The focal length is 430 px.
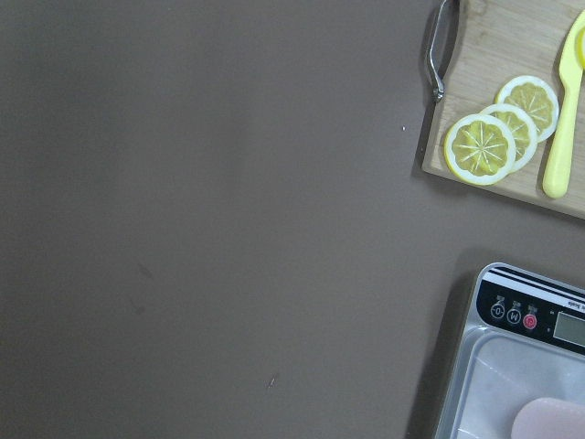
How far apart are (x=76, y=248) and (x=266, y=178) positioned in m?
0.154

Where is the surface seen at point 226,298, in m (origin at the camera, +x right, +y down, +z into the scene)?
(-0.052, 0.060, 0.334)

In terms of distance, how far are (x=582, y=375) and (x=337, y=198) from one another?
236 millimetres

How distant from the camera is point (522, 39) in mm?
365

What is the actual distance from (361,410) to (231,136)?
244 mm

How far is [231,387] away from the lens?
33.0cm

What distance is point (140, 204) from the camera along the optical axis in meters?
0.329

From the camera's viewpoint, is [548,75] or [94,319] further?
[548,75]

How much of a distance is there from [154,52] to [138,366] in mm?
245

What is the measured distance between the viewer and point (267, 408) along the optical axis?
333 millimetres

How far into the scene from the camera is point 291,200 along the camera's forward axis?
1.135 feet

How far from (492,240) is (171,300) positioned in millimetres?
272

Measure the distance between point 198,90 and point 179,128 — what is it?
0.115 ft

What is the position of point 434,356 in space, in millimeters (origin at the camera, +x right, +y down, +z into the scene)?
(118, 112, 354)

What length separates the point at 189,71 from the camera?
0.341m

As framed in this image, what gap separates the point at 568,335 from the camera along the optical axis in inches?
13.63

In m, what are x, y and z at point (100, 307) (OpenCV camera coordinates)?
(-0.146, 0.065, 0.321)

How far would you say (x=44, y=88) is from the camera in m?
0.325

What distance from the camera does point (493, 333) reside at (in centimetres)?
32.3

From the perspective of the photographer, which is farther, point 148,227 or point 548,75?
point 548,75

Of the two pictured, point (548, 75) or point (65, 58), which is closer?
point (65, 58)
